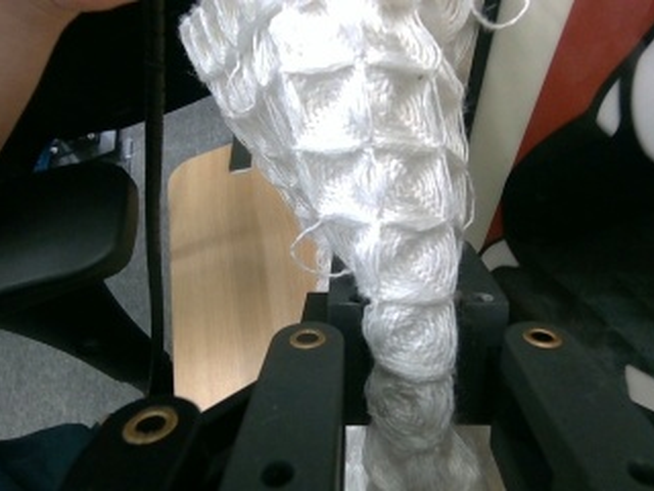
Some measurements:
Distance from camera: which is greater, the point at (385, 447) or the point at (33, 350)?
The point at (33, 350).
what depth is the cloth located at (381, 154) at
About 7.2 cm.
what is distance of the point at (446, 406) to the camera
About 7.8 cm.
What depth does the camera see the point at (74, 207) at?
About 27.5 cm.
What's the depth to the point at (307, 140)?
About 7.3 cm.
Range to the point at (442, 330)?
About 7.5 cm.
